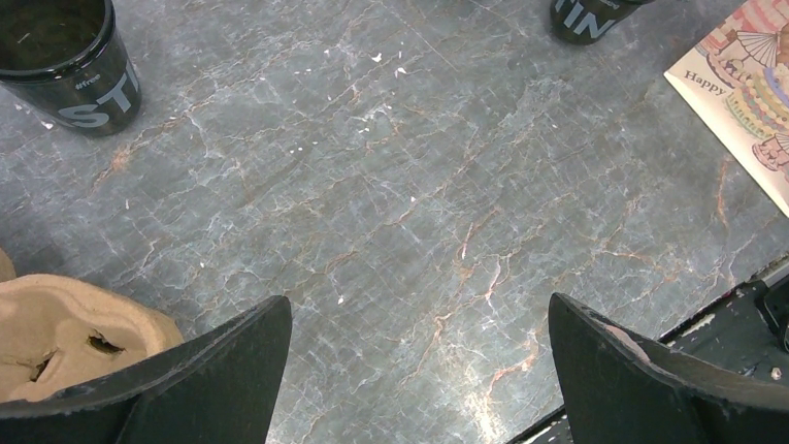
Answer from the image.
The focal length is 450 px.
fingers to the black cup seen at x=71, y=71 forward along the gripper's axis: 169 mm
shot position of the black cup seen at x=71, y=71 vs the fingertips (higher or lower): higher
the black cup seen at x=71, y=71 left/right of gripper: left
